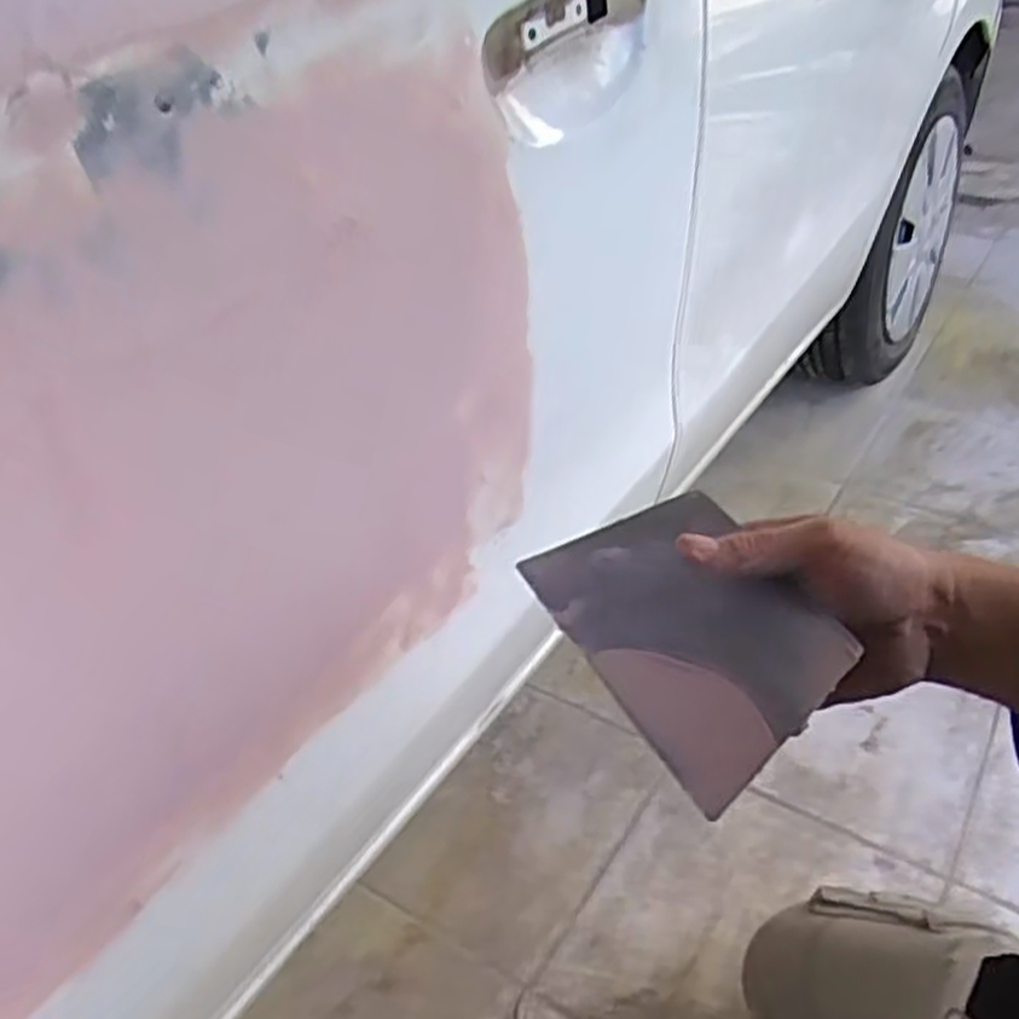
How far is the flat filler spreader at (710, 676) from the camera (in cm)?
42.1
